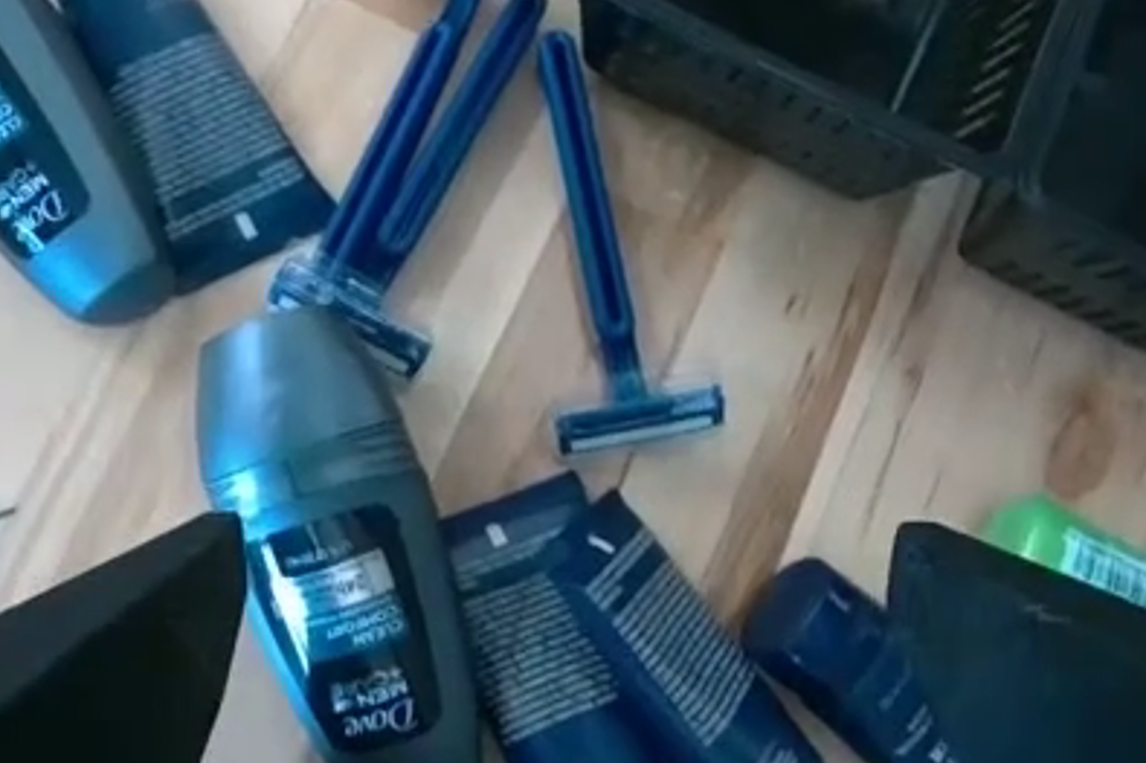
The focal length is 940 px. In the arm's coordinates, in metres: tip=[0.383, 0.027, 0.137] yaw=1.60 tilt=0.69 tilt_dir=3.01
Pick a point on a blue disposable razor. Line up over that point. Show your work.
Blue disposable razor: pixel (648, 416)
Spot straight below the gripper: (475, 650)
Gap right in the image: about 0.043 m
Gap up in the image: about 0.054 m
Image right, in the arm's axes = (cos(yaw), sin(yaw)) = (cos(1.60), sin(1.60)) = (-0.029, 1.000)
Image up, in the arm's axes = (-sin(yaw), cos(yaw)) = (-1.000, -0.029)
Move = gap right * image right + gap up * image up = 0.043 * (-0.029, 1.000) + 0.054 * (-1.000, -0.029) = (-0.055, 0.041) m
Goal = tip + move = (0.383, 0.027) + (-0.055, 0.041) = (0.328, 0.068) m
Length of the move = sqrt((-0.055)^2 + 0.041^2) = 0.069 m
Lined up before moving (within 0.02 m)? 0.069 >= 0.02, so no
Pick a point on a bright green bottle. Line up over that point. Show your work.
Bright green bottle: pixel (1037, 532)
Spot straight below the gripper: (475, 650)
Gap right in the image: about 0.133 m
Gap up in the image: about 0.026 m
Image right, in the arm's axes = (cos(yaw), sin(yaw)) = (cos(1.60), sin(1.60)) = (-0.029, 1.000)
Image up, in the arm's axes = (-sin(yaw), cos(yaw)) = (-1.000, -0.029)
Move = gap right * image right + gap up * image up = 0.133 * (-0.029, 1.000) + 0.026 * (-1.000, -0.029) = (-0.030, 0.132) m
Goal = tip + move = (0.383, 0.027) + (-0.030, 0.132) = (0.353, 0.159) m
Length of the move = sqrt((-0.030)^2 + 0.132^2) = 0.135 m
Lined up before moving (within 0.02 m)? 0.135 >= 0.02, so no
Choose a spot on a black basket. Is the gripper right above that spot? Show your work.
Black basket: pixel (822, 15)
Spot straight below the gripper: (475, 650)
Gap right in the image: about 0.099 m
Gap up in the image: about 0.174 m
Image right, in the arm's axes = (cos(yaw), sin(yaw)) = (cos(1.60), sin(1.60)) = (-0.029, 1.000)
Image up, in the arm's axes = (-sin(yaw), cos(yaw)) = (-1.000, -0.029)
Move = gap right * image right + gap up * image up = 0.099 * (-0.029, 1.000) + 0.174 * (-1.000, -0.029) = (-0.177, 0.094) m
Goal = tip + move = (0.383, 0.027) + (-0.177, 0.094) = (0.206, 0.121) m
Length of the move = sqrt((-0.177)^2 + 0.094^2) = 0.200 m
Lined up (within 0.02 m)? 0.200 >= 0.02, so no
